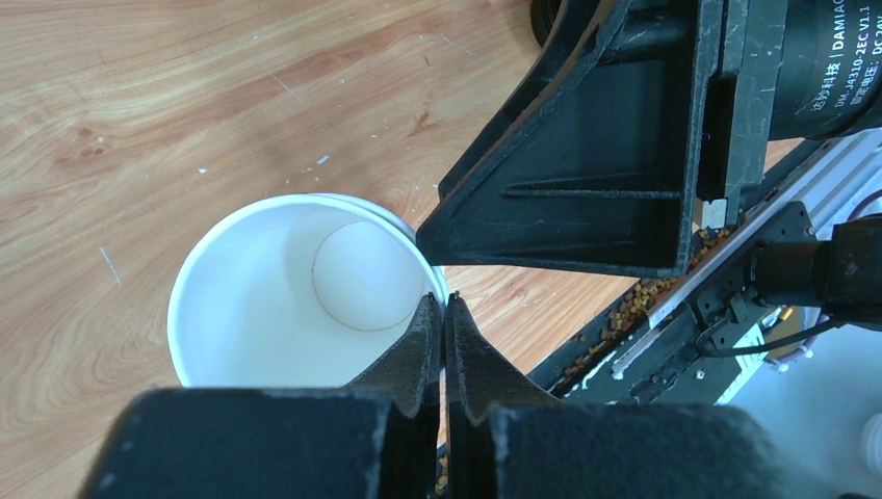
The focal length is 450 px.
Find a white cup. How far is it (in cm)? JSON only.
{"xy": [307, 276], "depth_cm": 18.6}
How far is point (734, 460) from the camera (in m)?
0.03
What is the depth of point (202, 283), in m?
0.14
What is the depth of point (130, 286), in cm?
24.7
